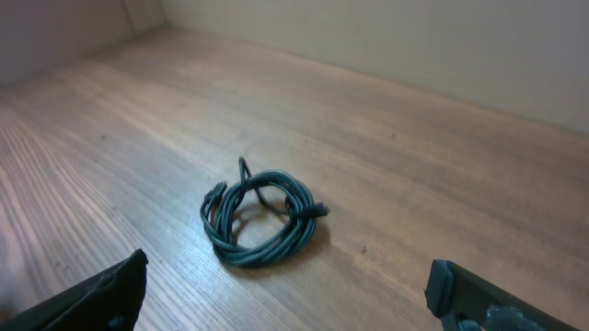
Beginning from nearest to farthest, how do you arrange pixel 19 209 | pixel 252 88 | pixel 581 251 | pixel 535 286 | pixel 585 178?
pixel 535 286, pixel 581 251, pixel 585 178, pixel 19 209, pixel 252 88

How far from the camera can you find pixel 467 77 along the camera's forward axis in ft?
1.673

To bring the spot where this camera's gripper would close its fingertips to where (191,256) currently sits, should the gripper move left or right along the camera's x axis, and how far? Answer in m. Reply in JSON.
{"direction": "left", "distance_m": 0.117}

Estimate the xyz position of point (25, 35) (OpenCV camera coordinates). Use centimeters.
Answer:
(-63.9, -31.1, 71.1)

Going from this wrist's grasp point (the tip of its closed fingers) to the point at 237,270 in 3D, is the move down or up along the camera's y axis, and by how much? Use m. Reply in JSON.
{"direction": "down", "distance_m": 0.083}

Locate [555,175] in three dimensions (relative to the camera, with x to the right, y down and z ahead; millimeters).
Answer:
(356, 14, 399)

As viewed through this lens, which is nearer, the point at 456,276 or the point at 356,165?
the point at 456,276

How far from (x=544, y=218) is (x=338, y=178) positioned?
0.820ft

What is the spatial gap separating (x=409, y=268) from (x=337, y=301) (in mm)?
87

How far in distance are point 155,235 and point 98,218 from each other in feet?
0.305

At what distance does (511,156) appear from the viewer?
0.428 m

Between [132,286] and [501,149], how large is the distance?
506 mm

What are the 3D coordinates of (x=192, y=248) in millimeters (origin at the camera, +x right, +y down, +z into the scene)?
(-118, 101, 356)

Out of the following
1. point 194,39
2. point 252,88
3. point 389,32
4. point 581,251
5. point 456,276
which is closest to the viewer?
point 456,276

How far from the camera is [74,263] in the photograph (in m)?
0.352

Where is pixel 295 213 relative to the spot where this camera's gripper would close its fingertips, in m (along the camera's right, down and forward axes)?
(0.005, 0.021, 0.247)

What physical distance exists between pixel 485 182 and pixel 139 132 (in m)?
0.555

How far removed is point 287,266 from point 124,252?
7.84 inches

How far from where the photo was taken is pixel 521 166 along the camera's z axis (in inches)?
16.29

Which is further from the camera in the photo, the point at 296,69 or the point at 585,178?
the point at 296,69

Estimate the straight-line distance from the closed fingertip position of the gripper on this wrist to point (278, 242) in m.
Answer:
0.241

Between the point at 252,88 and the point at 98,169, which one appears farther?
the point at 252,88

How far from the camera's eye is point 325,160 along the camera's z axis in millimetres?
450

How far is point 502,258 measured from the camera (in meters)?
0.320

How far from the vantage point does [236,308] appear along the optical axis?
0.994ft

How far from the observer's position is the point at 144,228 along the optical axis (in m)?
0.381

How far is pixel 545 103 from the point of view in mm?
461
